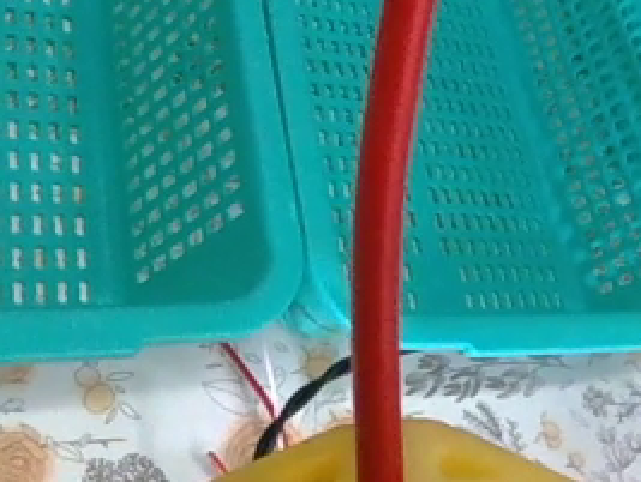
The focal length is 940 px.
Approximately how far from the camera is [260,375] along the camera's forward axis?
43.2 centimetres

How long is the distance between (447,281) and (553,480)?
42.3 cm

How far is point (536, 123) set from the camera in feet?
1.873

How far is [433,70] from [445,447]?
49.1 centimetres

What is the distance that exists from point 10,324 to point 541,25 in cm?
41.0

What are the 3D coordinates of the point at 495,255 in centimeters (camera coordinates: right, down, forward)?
(9.8, 0.7, 52.2)

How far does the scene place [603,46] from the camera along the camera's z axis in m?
0.542

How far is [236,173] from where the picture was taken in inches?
14.06

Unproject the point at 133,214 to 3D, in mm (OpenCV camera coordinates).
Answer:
(-81, -12, 414)

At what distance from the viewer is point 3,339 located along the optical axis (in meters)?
0.282

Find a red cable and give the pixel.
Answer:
(409, 80)

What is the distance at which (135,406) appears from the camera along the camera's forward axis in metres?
0.401

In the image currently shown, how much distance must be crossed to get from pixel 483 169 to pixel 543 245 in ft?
0.185

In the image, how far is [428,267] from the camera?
1.630 feet

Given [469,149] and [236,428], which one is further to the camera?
[469,149]

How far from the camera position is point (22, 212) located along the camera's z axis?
0.409m

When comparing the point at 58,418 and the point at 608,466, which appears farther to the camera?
the point at 608,466

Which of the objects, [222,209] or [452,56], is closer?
[222,209]
